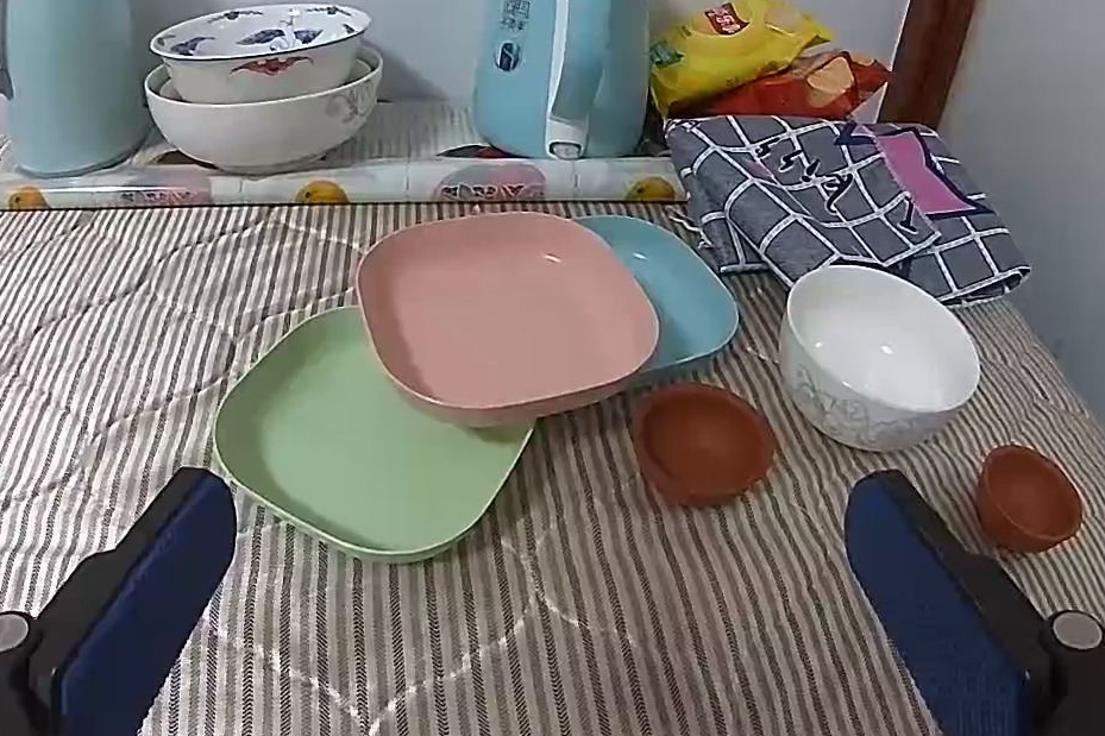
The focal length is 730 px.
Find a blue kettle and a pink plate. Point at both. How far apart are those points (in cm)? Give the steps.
Blue kettle: pixel (564, 27), depth ≈ 50.7 cm
Pink plate: pixel (497, 318), depth ≈ 38.7 cm
Gap across the image ≈ 20.3 cm
Depth gap = 50.7 − 38.7 = 12.0 cm
Straight-line distance = √(gap across the image² + depth gap²) = √(20.3² + 12.0²) = 23.6 cm
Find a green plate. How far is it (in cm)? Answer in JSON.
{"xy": [313, 435], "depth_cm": 34.9}
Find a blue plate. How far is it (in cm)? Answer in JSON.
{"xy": [696, 312], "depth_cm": 44.2}
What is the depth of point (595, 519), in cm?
33.4
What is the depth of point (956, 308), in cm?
50.0
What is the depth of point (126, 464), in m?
0.321
